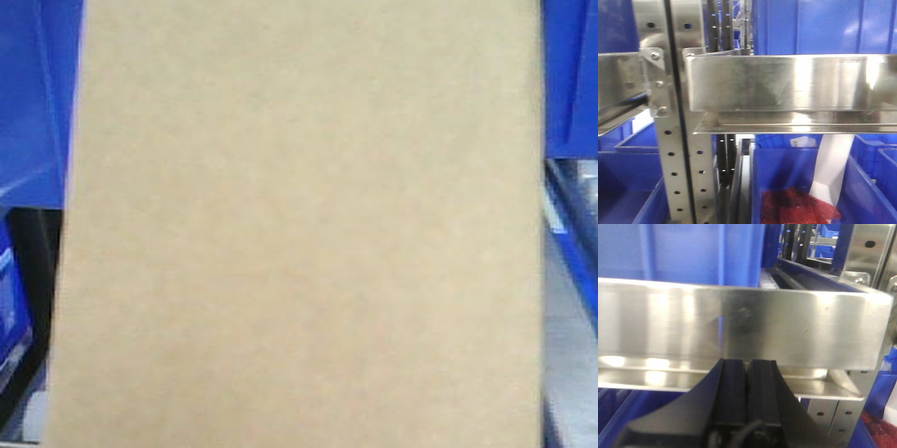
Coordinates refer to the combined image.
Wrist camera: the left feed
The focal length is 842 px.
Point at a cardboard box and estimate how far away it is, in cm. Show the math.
Position in the image: (294, 338)
Edges: (53, 317), (540, 319)
Apparent size = √((540 - 53)² + (319 - 317)²) = 487 px
Actual size ≈ 4.8 cm
Depth = focal length × actual size / apparent size = 842 × 4.8 / 487 = 8.3 cm
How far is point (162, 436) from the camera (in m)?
0.083
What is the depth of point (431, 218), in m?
0.083
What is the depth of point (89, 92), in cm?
8.8
